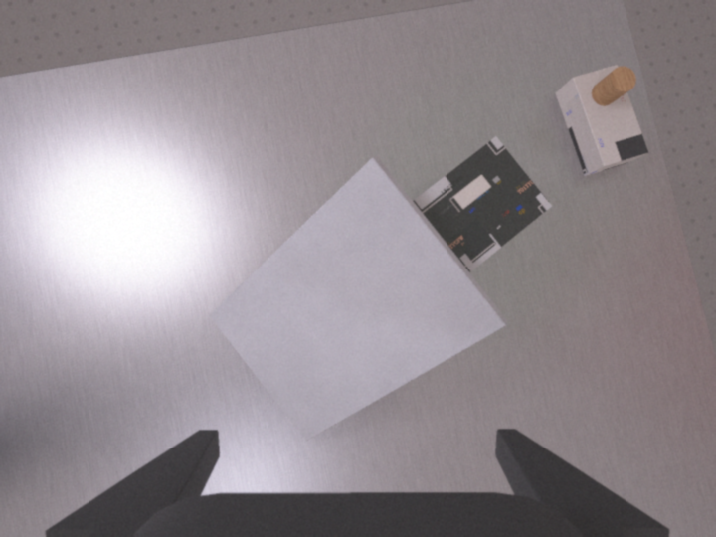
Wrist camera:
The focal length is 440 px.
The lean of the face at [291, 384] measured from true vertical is 55°.
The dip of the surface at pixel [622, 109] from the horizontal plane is 0°.
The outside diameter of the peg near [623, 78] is 18 millimeters.
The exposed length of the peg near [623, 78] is 22 millimeters.
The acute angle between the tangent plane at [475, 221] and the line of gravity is 90°.
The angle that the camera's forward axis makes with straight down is 6°.
